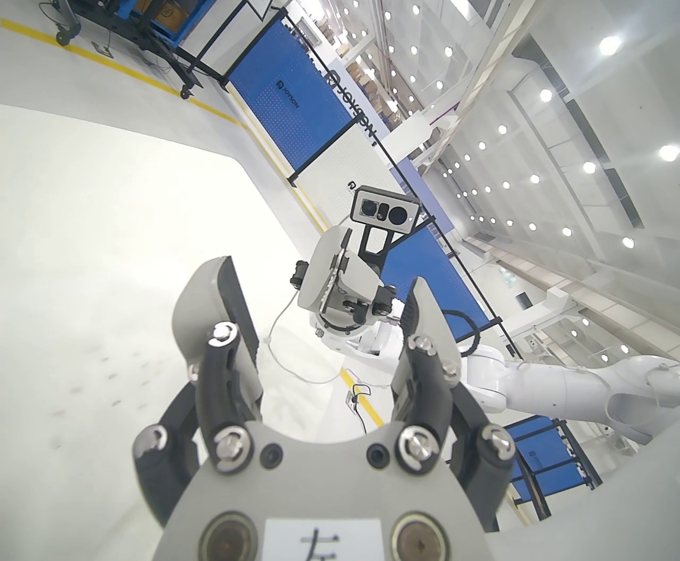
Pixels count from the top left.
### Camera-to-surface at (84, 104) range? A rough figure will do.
roughly 1.2 m

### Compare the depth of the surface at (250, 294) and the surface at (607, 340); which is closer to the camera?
the surface at (250, 294)

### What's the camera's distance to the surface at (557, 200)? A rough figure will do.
roughly 5.3 m

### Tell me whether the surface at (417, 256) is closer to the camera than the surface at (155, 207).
no

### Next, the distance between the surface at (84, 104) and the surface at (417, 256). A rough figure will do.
roughly 3.0 m

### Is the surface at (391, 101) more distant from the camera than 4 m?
yes

